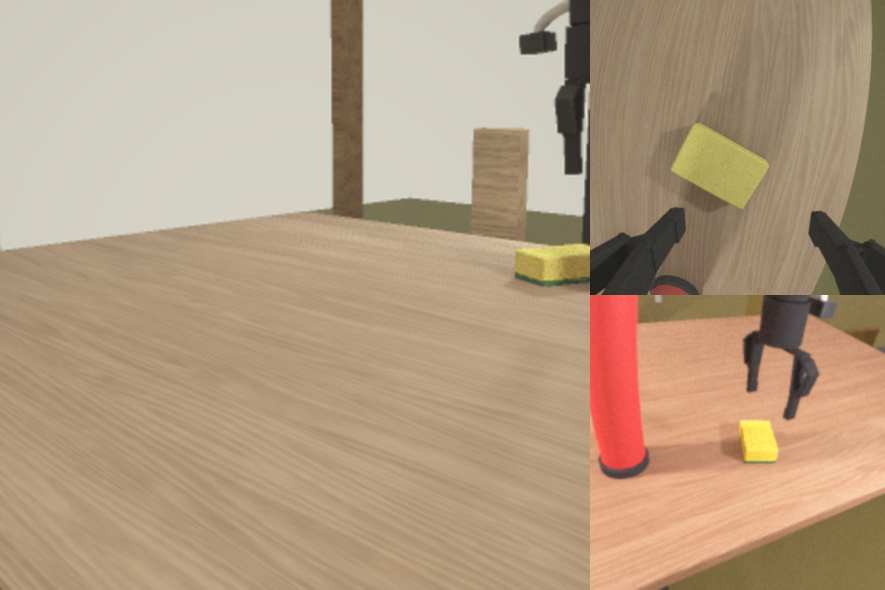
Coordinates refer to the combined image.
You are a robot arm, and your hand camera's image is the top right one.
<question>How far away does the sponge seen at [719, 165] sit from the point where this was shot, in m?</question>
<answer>Approx. 0.244 m.</answer>
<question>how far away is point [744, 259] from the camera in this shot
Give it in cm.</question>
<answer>Approx. 30.2 cm.</answer>
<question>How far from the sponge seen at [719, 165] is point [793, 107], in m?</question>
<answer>Approx. 0.120 m.</answer>
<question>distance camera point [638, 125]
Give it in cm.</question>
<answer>Approx. 27.7 cm.</answer>
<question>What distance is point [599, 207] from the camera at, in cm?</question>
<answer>Approx. 29.8 cm.</answer>
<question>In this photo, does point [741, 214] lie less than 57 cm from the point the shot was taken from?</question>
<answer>Yep.</answer>
